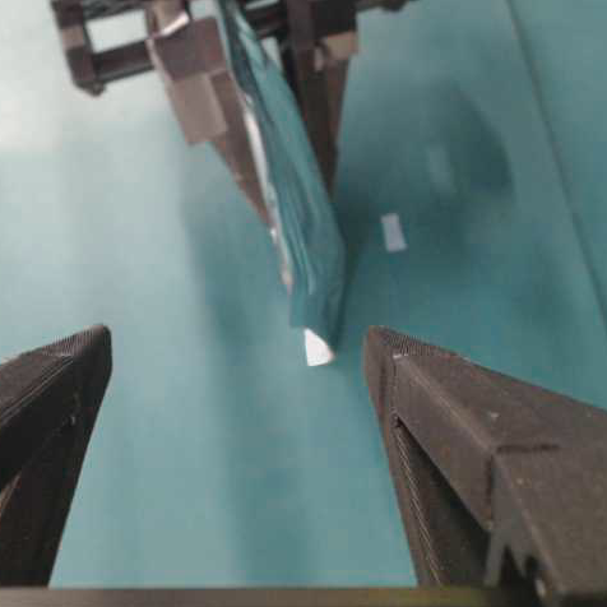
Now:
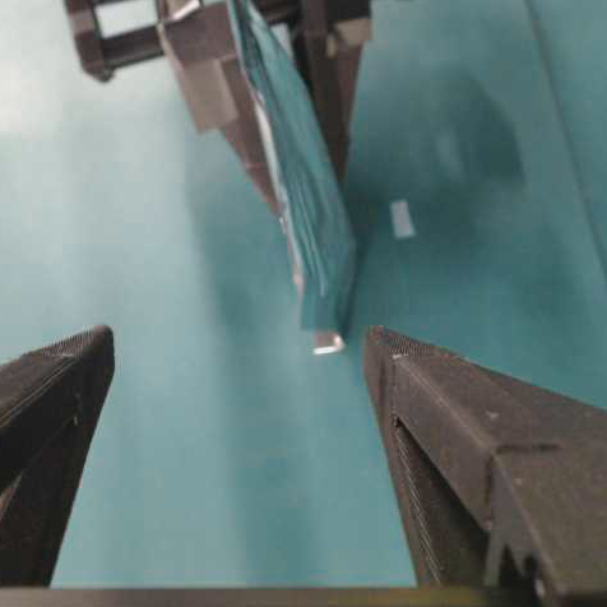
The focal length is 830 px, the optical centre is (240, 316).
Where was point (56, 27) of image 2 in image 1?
[50, 47]
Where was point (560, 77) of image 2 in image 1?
[548, 88]
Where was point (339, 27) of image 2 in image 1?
[326, 40]
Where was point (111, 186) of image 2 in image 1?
[106, 201]
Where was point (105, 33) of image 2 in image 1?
[95, 48]
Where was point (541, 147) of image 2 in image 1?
[529, 157]
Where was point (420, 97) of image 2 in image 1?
[409, 110]
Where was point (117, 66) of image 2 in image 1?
[108, 80]
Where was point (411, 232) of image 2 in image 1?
[402, 245]
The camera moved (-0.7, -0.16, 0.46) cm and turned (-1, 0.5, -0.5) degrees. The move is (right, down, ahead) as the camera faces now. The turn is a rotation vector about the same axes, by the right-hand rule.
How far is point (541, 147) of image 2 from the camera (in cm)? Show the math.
Same point in image 1: (529, 157)
Lens distortion: small
Without the rotation = (529, 157) rotated by (1, -0.5, 0.5) degrees = (523, 145)
Disparity in x = 523 - 541 = -18 px
Pixels from centre = 523 - 240 = 283 px
Depth = (focal length · move right - pixels from centre · move ahead) / disparity = (830 · (-0.7) - 283 · 0.46) / (-18) = (-581 - 130.18) / (-18) = -711.18 / (-18) = 39.5 cm
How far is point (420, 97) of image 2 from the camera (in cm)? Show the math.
Same point in image 1: (409, 110)
Lens distortion: small
Without the rotation = (409, 110) rotated by (1, -0.5, 0.5) degrees = (404, 96)
Disparity in x = 404 - 420 = -16 px
Pixels from centre = 404 - 240 = 164 px
Depth = (focal length · move right - pixels from centre · move ahead) / disparity = (830 · (-0.7) - 164 · 0.46) / (-16) = (-581 - 75.44) / (-16) = -656.44 / (-16) = 41.0 cm
